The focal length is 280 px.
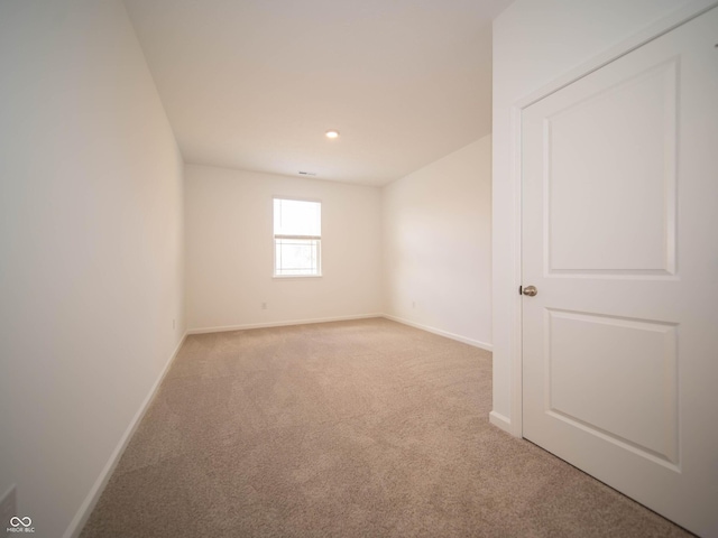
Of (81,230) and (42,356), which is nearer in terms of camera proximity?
(42,356)

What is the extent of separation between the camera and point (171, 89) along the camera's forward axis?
255 cm

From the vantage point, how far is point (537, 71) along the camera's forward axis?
5.27ft

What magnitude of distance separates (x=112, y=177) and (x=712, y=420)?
2.94 m

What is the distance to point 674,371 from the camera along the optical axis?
1.15m

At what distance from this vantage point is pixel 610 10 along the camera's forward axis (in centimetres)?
130

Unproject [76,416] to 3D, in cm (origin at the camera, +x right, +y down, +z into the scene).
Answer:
(-117, 61, 115)

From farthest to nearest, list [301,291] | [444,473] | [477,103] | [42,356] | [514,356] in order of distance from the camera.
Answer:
1. [301,291]
2. [477,103]
3. [514,356]
4. [444,473]
5. [42,356]

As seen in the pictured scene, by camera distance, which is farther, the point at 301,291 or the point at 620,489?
the point at 301,291

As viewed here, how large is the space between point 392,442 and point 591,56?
2.33 metres

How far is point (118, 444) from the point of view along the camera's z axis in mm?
1561

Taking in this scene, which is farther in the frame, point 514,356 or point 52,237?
point 514,356

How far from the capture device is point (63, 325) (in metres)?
1.08

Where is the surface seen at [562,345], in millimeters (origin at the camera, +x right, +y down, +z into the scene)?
(1116, 421, 1525)

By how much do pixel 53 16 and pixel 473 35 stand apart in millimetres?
2291

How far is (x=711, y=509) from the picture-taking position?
105cm

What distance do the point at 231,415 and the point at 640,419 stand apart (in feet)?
7.71

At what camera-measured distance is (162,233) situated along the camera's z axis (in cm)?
274

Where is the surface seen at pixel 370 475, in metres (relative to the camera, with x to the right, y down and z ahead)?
(0.06, 1.05, 1.42)

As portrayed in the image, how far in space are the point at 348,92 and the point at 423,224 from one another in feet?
8.67

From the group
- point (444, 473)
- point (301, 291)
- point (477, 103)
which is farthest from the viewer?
point (301, 291)

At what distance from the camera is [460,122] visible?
127 inches

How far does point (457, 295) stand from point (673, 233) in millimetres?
3034
